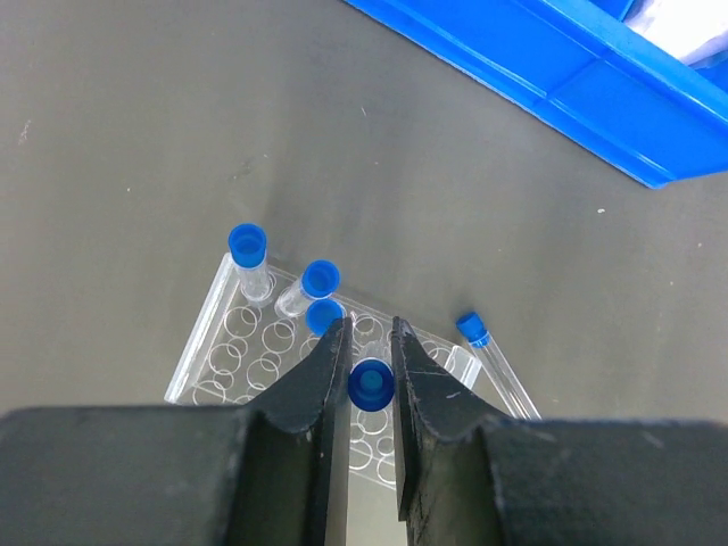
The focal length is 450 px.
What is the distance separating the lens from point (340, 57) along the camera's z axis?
23.7 cm

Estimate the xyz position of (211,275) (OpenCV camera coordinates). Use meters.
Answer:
(-0.085, 0.001, 0.237)

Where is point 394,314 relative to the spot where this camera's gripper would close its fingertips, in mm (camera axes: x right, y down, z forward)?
(12, 3, 95)

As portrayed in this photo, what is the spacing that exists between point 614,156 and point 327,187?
157 millimetres

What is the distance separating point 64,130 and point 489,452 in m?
0.273

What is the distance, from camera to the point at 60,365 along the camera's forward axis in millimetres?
233

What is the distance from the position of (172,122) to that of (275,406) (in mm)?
205

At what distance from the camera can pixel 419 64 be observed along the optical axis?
0.788 feet

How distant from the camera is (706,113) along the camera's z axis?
0.168 m

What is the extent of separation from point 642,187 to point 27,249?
337mm

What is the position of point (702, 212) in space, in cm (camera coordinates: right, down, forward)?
(19.3, -3.6, 25.5)

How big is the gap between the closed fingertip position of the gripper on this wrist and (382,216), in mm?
106

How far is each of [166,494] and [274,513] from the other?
2.3cm

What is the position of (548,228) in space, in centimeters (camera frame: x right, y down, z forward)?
(10.1, -2.6, 24.9)

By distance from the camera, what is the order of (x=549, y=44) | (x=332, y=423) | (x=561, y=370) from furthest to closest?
(x=561, y=370), (x=549, y=44), (x=332, y=423)

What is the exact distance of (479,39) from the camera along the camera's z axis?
0.690ft

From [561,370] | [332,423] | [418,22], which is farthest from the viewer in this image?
[561,370]

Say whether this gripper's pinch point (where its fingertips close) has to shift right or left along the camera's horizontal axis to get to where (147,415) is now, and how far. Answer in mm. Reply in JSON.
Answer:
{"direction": "left", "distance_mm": 18}

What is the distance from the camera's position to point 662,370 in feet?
0.842

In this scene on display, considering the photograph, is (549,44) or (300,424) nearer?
(300,424)

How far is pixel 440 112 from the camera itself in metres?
0.242

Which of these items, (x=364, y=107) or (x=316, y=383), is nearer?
(x=316, y=383)

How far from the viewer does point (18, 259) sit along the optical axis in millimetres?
230

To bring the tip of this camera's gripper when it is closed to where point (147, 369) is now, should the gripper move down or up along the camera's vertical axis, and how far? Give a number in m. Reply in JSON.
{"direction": "down", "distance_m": 0.032}

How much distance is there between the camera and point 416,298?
0.245 meters

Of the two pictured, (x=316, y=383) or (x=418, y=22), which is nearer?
(x=316, y=383)

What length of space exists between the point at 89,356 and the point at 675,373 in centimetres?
32.9
